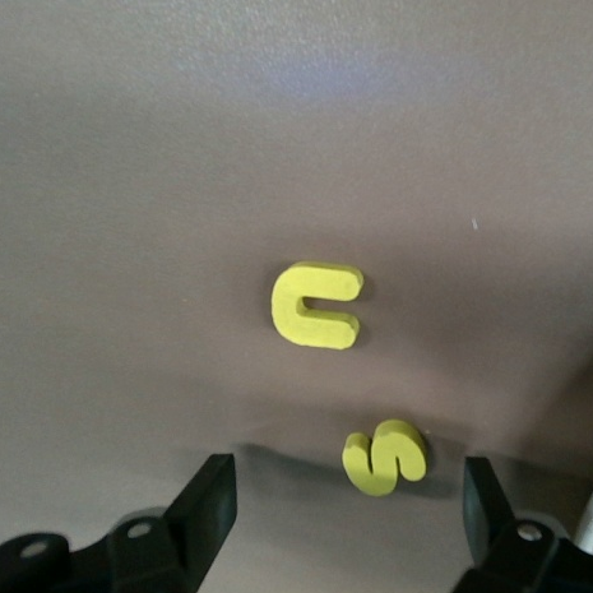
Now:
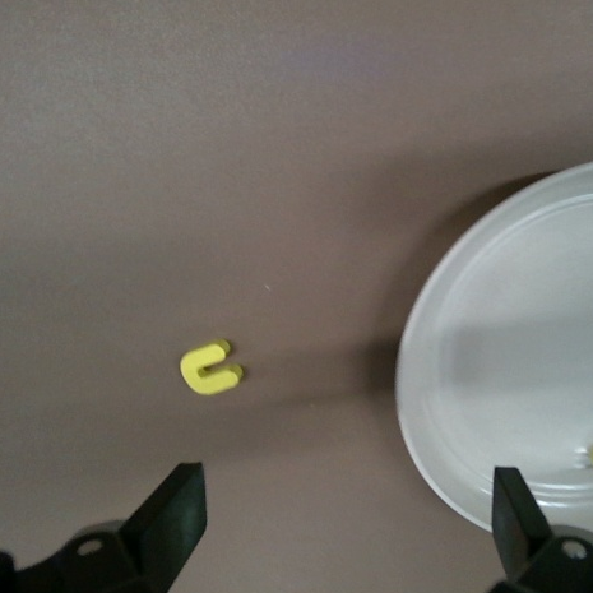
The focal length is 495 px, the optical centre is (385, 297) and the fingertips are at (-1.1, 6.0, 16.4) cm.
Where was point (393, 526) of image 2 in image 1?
out of view
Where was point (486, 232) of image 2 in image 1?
out of view
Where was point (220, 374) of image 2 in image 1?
[328, 320]
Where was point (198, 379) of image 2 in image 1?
[291, 313]
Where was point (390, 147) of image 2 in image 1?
out of view
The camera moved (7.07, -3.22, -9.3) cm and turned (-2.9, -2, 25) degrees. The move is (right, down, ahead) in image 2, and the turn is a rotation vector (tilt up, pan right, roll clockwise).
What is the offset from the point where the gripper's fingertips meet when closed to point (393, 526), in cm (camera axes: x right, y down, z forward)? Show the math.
Same point in image 1: out of view, so can't triangulate
Estimated depth ≈ 27.6 cm
Right of the camera = (x − centre x) × depth ÷ focal length = (393 − 385) × 27.6 ÷ 495 = 0.4 cm
Down from the camera = (y − centre y) × depth ÷ focal length = (526 − 297) × 27.6 ÷ 495 = 12.8 cm
Offset = (right, down, depth) − fingertips = (0.4, 12.8, 27.6) − (-1.1, 6.0, 16.4) = (1.5, 6.8, 11.2) cm
If I closed now, would that point be between the fingertips? no
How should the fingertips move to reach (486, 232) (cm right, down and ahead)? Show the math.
Same point in image 1: out of view, so can't triangulate
Estimated depth ≈ 20.4 cm
Right of the camera = (x − centre x) × depth ÷ focal length = (486 − 385) × 20.4 ÷ 495 = 4.2 cm
Down from the camera = (y − centre y) × depth ÷ focal length = (232 − 297) × 20.4 ÷ 495 = -2.7 cm
Offset = (right, down, depth) − fingertips = (4.2, -2.7, 20.4) − (-1.1, 6.0, 16.4) = (5.3, -8.7, 4.0) cm
If I closed now, would that point be between the fingertips? no
